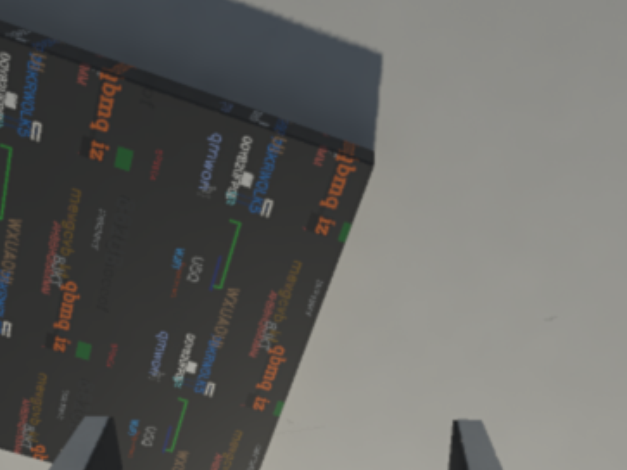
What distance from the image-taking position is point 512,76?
0.243m

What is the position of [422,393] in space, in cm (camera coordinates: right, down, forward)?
(4.5, 6.5, 29.2)

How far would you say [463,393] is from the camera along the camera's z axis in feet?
0.953

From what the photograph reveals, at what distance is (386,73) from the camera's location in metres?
0.245

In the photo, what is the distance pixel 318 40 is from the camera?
0.796 ft

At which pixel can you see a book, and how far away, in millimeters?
(45, 237), 257 millimeters

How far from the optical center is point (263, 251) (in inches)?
10.00

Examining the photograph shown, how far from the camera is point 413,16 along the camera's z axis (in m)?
0.238

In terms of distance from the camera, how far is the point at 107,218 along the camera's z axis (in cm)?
25.3

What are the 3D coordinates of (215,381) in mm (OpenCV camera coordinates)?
(-38, 57, 276)

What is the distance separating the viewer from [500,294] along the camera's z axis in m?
0.273

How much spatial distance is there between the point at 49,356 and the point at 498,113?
0.189 metres
